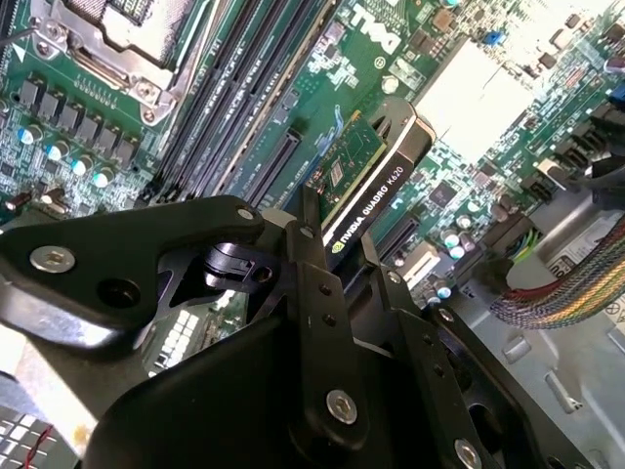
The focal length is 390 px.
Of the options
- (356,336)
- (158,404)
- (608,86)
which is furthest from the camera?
(608,86)

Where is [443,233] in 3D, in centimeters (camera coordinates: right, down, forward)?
(7.7, 0.0, 22.3)

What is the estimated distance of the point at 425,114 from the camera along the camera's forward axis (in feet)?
0.620

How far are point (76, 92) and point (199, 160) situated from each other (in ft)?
0.227

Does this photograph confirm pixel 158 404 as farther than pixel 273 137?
No

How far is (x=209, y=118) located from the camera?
0.645ft

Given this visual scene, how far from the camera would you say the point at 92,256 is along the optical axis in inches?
2.71

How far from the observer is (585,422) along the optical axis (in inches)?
5.79

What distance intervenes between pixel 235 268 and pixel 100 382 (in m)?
0.048

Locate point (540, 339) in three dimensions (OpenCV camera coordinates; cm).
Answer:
(10.8, 5.0, 18.1)

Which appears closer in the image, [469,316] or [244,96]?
[244,96]

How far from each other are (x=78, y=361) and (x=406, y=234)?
0.185m

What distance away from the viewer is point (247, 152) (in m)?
0.207

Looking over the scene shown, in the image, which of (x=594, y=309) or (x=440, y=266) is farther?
(x=440, y=266)

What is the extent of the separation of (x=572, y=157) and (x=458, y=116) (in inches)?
2.57

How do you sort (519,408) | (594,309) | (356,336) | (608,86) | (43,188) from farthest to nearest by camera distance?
(43,188) → (608,86) → (594,309) → (356,336) → (519,408)

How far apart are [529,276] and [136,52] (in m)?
0.229

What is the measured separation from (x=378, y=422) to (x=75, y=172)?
207 mm

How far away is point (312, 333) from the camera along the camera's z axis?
76 millimetres

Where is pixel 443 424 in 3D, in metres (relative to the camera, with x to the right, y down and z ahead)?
(0.024, 0.034, 0.069)

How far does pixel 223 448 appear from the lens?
0.055m

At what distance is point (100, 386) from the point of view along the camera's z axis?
60 mm

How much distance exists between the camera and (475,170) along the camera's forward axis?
0.207m
